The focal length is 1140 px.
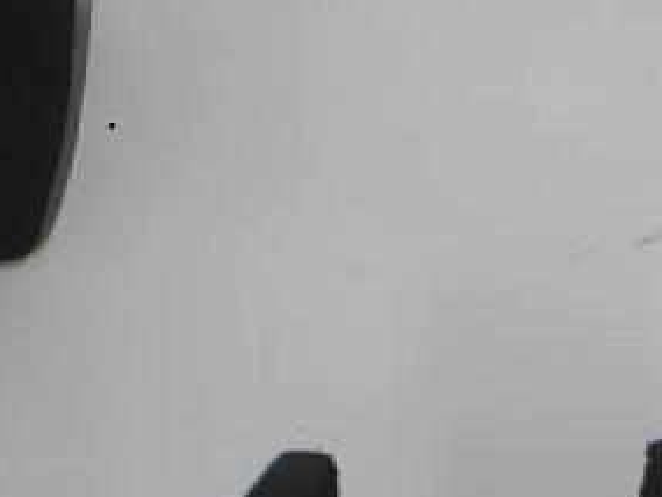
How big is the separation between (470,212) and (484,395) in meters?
0.070

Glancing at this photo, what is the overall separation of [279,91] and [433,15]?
2.62 inches

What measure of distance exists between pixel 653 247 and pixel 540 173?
0.163 ft

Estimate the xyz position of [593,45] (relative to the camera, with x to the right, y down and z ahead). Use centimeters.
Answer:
(9.8, -7.6, 42.1)

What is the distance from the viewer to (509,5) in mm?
440

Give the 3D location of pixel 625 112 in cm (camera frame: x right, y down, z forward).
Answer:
(10.5, -4.9, 40.2)

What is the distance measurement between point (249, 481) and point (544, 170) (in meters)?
0.146

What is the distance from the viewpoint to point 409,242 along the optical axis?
1.275ft

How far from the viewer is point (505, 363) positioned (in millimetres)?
356

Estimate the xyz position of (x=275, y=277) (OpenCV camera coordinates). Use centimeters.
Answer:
(-1.8, 1.0, 39.1)

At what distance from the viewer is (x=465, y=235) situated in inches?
15.18

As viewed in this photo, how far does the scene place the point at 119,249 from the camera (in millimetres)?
409

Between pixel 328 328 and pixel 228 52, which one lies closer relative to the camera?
pixel 328 328

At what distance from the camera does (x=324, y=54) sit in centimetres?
44.3

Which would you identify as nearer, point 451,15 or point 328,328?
point 328,328

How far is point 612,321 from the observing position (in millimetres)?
357

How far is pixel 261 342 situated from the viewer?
0.378 meters

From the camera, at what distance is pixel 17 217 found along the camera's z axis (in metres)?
0.394

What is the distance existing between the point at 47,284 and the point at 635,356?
20.0 cm

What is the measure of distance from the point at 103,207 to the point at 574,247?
0.549ft
